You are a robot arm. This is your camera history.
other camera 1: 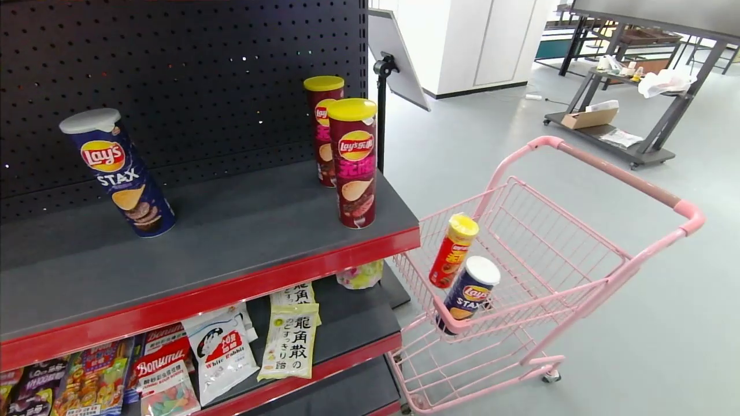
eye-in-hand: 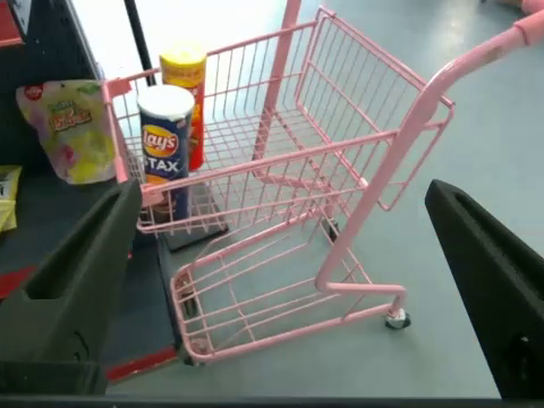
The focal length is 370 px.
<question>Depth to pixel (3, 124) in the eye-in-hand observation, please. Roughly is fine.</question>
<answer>Its depth is about 733 millimeters.</answer>
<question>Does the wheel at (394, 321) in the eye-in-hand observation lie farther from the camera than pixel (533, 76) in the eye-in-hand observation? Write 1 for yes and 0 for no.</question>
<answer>0</answer>
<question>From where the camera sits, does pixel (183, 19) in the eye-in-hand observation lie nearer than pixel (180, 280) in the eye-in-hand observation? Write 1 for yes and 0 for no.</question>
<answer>0</answer>
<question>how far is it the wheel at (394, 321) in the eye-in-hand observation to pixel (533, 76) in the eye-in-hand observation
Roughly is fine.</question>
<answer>I get 1826 millimeters.</answer>
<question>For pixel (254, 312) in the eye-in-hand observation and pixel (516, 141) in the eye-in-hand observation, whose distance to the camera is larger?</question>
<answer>I'd go with pixel (516, 141) in the eye-in-hand observation.</answer>
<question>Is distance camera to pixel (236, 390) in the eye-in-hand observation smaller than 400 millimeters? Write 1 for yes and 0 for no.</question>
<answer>0</answer>
